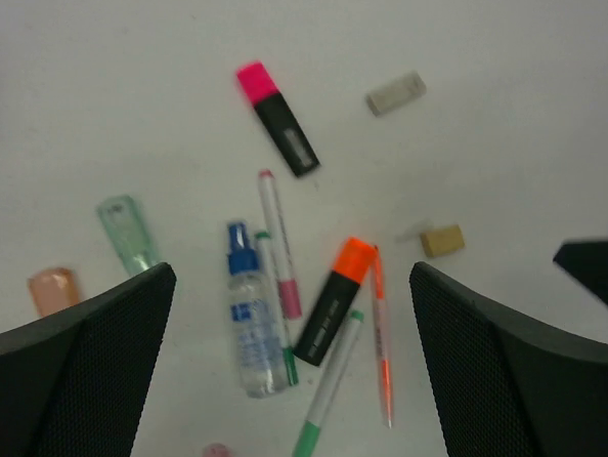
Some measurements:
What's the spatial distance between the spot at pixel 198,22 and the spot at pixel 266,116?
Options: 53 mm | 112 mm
112 mm
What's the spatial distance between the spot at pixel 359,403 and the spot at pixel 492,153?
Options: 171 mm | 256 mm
256 mm
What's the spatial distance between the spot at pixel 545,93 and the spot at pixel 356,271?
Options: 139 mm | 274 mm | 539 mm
274 mm
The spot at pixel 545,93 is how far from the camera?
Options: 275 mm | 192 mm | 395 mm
395 mm
